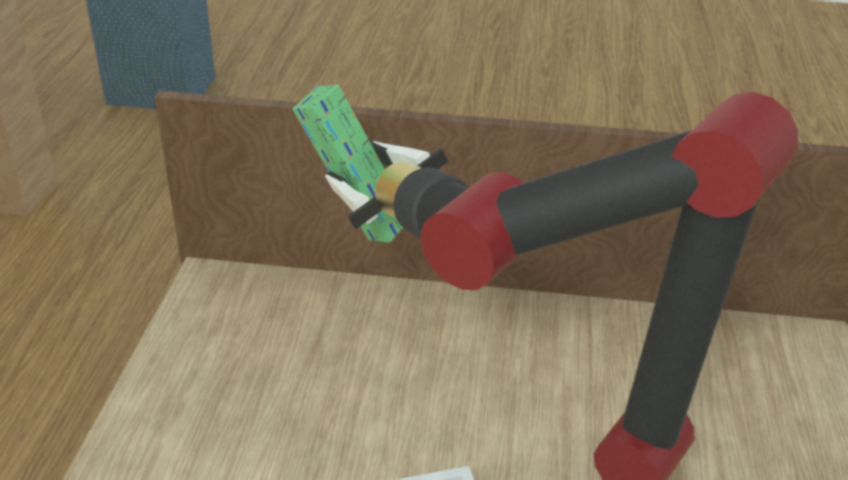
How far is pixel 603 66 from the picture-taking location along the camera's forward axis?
14.119 feet

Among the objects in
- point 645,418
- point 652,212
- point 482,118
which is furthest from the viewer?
point 482,118

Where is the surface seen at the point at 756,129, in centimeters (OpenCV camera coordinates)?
(26.9, -9.0, 80.2)

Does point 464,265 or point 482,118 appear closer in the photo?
point 464,265

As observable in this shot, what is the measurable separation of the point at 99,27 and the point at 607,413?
118.31 inches

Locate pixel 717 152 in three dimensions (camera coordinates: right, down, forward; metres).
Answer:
(0.237, -0.071, 0.800)

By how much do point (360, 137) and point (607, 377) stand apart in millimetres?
529

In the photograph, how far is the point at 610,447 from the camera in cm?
103.9

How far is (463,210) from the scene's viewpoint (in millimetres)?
863

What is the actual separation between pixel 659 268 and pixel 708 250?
24.93 inches

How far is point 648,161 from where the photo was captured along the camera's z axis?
83.5 centimetres

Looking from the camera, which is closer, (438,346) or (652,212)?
(652,212)

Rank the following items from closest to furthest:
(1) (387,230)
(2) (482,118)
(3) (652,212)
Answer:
(3) (652,212), (1) (387,230), (2) (482,118)

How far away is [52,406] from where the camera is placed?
2.598 m

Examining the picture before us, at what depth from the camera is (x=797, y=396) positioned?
136.8 centimetres

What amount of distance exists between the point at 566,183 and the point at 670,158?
0.090 metres

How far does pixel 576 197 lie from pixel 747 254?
0.697 m

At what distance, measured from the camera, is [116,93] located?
153.54 inches

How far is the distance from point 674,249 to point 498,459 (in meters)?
0.476

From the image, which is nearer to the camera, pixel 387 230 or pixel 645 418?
pixel 645 418

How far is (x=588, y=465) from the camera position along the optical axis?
49.62 inches

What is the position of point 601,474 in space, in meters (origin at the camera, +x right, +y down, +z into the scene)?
(0.191, 0.253, 1.067)

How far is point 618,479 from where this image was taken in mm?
1055
